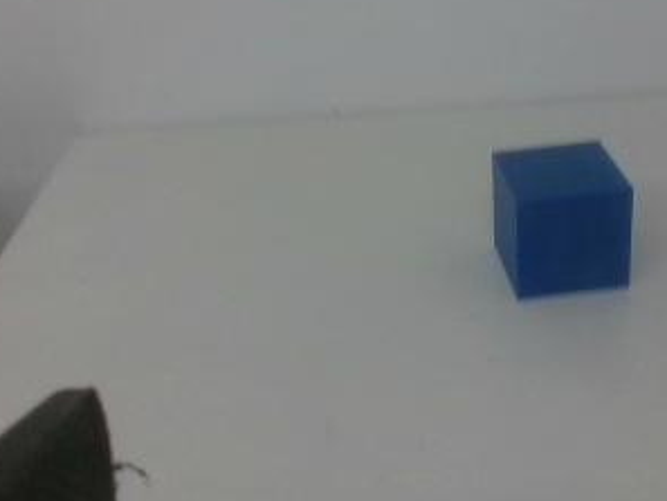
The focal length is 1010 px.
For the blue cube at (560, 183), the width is 60 millimetres.
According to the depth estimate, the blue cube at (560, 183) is 432 millimetres from the camera.
